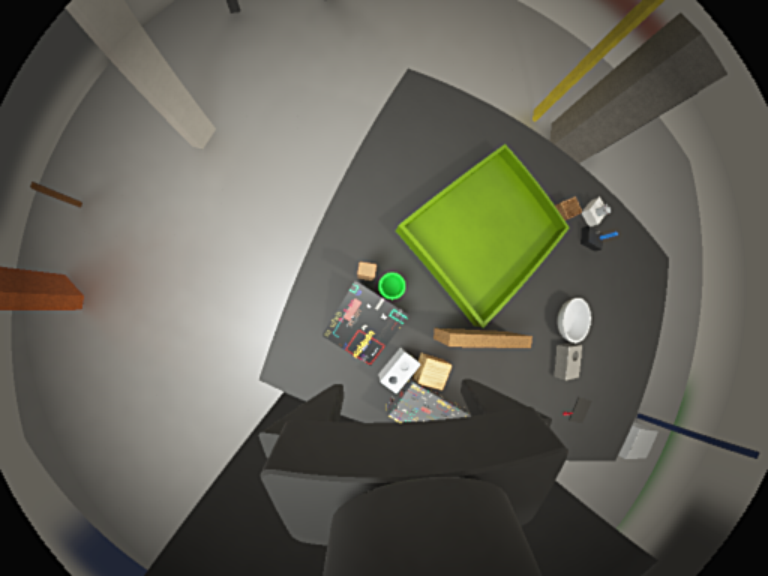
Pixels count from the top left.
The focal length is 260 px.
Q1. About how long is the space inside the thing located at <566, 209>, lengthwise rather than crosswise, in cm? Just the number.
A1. 6.7

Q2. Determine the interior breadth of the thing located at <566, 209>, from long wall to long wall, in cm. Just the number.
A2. 4.1

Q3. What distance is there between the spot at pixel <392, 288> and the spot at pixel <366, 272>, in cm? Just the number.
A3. 9.2

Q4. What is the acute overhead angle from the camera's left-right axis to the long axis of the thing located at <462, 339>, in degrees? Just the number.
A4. 5

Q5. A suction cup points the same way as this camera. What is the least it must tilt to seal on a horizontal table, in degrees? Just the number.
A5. 6

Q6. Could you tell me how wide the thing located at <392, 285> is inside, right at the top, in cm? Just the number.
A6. 4.1

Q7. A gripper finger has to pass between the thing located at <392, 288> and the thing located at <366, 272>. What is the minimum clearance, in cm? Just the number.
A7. 1.4

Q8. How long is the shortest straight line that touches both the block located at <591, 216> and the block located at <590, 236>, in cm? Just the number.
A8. 1.8

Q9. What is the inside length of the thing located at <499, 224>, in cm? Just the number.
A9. 33.5

